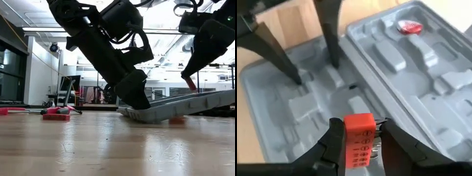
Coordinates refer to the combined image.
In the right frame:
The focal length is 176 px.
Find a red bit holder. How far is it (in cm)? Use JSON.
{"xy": [358, 130], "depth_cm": 9.7}
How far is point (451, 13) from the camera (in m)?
0.277
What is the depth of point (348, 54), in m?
0.226
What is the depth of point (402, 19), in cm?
26.1
